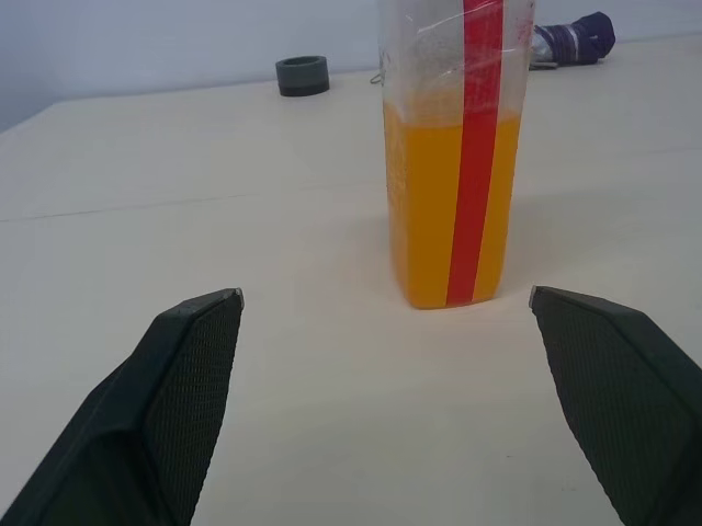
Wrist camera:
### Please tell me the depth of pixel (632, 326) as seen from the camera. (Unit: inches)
2.9 in

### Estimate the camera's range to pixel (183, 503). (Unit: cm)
6.8 cm

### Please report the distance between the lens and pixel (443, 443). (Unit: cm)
13.5 cm

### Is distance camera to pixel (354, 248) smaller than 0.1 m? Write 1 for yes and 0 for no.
0

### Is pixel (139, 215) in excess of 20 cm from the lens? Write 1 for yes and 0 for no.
1

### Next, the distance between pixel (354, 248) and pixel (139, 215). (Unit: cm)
16.2 cm

